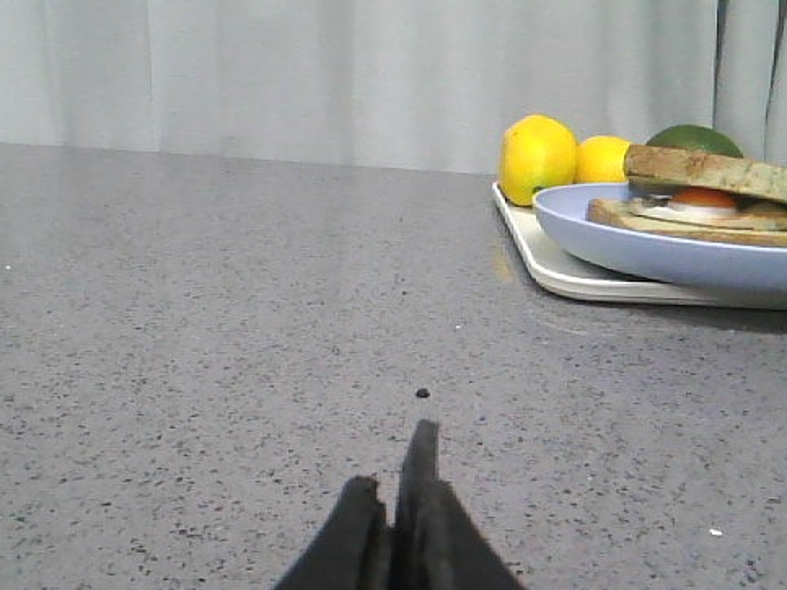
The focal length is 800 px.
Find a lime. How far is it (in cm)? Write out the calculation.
Pixel: (706, 137)
Opposite edges: (658, 133), (736, 144)
Span in pixels = √((736 - 658)² + (144 - 133)²) = 79 px
True span ≈ 5.9 cm
Distance from the camera = focal length · true span / span in pixels = 800 · 5.9 / 79 = 59.7 cm
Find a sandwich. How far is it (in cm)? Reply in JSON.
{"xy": [691, 194], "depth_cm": 49.6}
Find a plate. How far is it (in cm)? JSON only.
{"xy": [616, 253], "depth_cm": 43.7}
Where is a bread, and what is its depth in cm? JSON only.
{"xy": [652, 167], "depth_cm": 48.8}
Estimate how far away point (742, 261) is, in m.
0.411
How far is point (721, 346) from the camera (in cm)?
40.8
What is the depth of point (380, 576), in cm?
10.1
